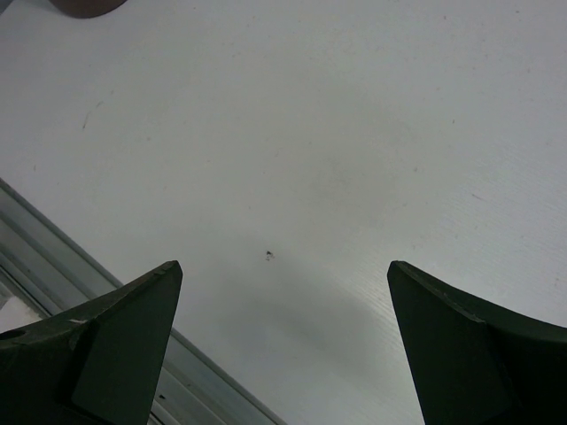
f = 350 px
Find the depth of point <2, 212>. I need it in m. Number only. 0.426
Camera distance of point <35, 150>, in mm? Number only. 439
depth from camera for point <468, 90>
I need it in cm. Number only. 35.5
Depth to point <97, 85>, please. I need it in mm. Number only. 447
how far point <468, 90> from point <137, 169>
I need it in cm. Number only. 37.1
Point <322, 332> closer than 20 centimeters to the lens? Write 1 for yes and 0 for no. 0
